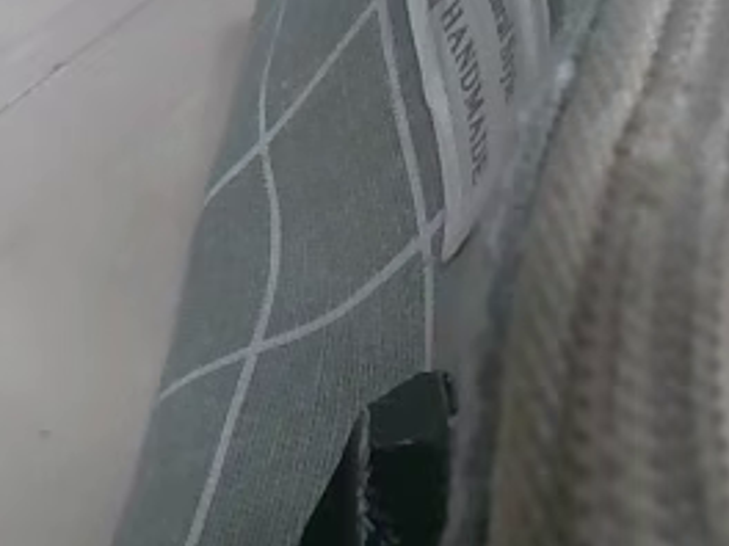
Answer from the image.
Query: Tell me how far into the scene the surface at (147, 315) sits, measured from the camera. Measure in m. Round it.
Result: ~0.18 meters
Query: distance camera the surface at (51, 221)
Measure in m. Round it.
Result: ~0.21 meters
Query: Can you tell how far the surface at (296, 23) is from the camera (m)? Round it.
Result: ~0.19 meters
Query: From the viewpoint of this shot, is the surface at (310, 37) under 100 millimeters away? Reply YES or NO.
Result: NO
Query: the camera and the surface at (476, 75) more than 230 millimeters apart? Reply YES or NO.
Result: NO
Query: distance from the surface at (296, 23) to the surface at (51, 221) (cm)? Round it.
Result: ~6 centimeters
